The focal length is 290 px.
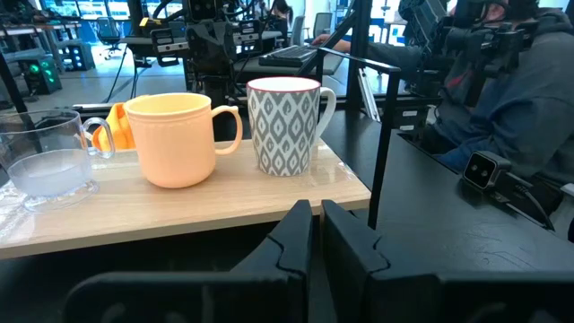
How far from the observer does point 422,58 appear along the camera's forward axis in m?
0.835

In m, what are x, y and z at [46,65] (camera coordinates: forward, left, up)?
(4.903, 4.152, 1.684)

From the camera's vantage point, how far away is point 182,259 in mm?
297

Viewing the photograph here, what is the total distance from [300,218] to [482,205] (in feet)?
1.295

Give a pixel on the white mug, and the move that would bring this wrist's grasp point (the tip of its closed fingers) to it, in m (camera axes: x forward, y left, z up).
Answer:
(286, 125), offset (0.205, 0.013, 0.062)

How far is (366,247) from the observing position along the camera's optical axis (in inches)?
2.71

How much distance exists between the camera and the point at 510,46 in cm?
62.0

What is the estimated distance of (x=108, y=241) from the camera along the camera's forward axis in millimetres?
258

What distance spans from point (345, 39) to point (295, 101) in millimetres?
590

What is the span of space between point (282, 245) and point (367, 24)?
768 mm

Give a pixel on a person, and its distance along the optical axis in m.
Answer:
(502,99), 0.646 m

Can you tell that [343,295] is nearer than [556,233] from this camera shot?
Yes

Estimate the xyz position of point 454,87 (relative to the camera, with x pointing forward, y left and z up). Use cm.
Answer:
(78.6, -45.0, 21.0)

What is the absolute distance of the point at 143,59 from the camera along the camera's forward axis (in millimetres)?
1212

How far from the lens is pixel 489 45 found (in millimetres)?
646

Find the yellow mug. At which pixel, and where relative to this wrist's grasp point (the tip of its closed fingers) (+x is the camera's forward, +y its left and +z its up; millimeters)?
(175, 135), offset (180, 124, 48)

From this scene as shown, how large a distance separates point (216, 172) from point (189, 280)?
336 millimetres

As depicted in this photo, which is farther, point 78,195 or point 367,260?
point 78,195

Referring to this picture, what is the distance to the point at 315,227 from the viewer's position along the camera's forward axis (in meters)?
0.345

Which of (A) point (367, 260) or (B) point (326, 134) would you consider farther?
(B) point (326, 134)

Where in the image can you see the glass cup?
[49, 166]
